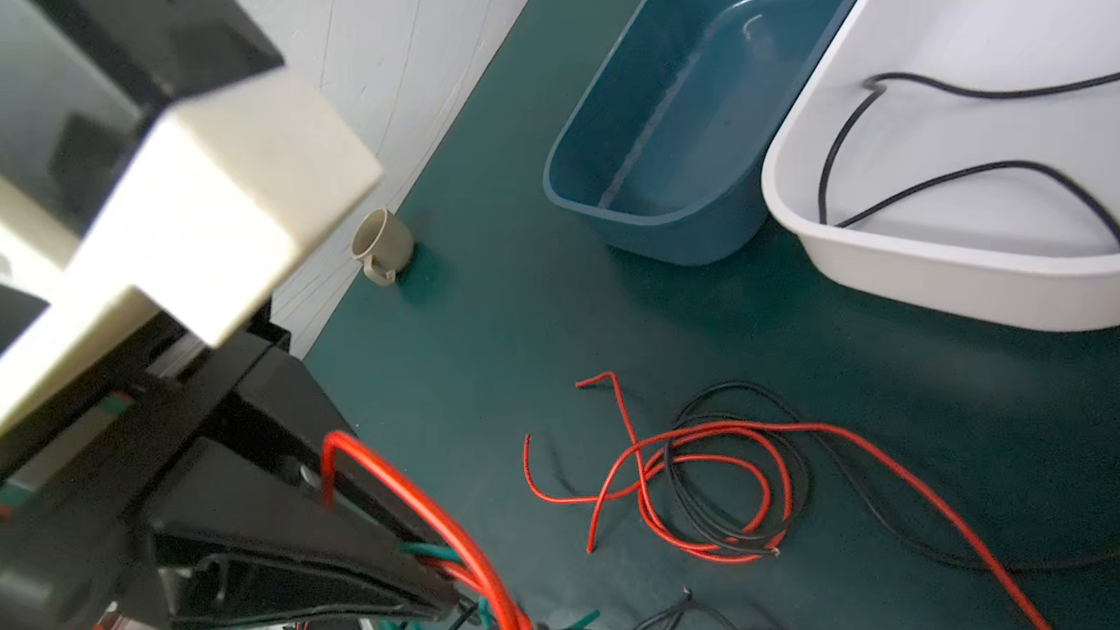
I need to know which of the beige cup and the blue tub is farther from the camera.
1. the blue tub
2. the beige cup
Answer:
2
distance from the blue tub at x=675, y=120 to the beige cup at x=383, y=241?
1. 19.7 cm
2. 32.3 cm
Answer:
2
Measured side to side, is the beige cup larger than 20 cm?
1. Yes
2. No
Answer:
2
